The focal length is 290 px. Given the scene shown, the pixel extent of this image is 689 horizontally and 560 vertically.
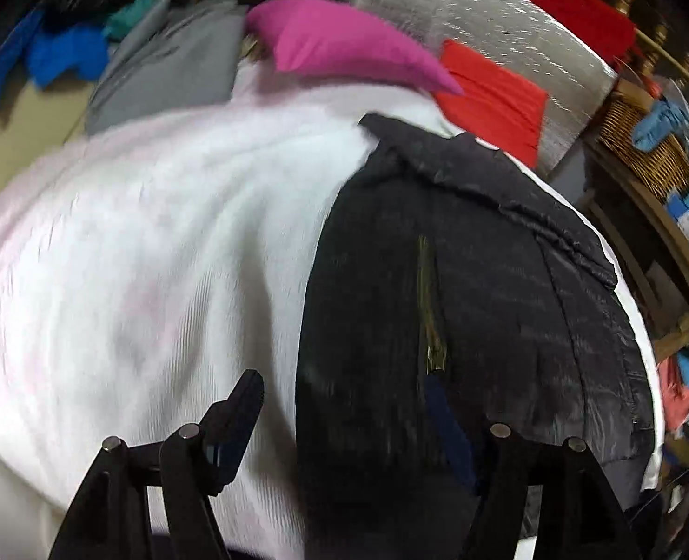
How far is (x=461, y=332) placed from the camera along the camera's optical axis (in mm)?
176

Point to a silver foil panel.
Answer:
(505, 32)

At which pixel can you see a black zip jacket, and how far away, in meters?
(459, 316), 0.186 meters

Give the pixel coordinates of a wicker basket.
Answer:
(622, 130)

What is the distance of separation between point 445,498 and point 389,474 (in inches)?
1.49

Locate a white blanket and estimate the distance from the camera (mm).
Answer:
[156, 260], 175 mm

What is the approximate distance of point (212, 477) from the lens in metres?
0.060

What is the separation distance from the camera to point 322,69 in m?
0.370

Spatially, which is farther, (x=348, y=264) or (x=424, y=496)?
(x=348, y=264)

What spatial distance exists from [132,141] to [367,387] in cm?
38.8

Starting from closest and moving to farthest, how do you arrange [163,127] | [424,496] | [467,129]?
[424,496] < [163,127] < [467,129]

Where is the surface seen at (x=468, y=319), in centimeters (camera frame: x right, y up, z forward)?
(8.7, -2.7, 18.6)

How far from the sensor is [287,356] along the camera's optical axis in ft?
0.538

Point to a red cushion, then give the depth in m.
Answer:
(496, 102), 0.663 m

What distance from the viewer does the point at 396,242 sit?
0.217 m

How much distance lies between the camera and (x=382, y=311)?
0.558 feet

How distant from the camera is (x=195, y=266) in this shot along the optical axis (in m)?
0.177

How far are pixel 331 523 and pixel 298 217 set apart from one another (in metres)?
0.214

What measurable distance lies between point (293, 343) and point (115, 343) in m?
0.121

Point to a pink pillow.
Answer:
(342, 42)

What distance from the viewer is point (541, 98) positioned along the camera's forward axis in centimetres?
66.3

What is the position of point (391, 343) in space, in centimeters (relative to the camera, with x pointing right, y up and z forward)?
(2.7, -3.6, 15.7)

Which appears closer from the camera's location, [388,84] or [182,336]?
[182,336]
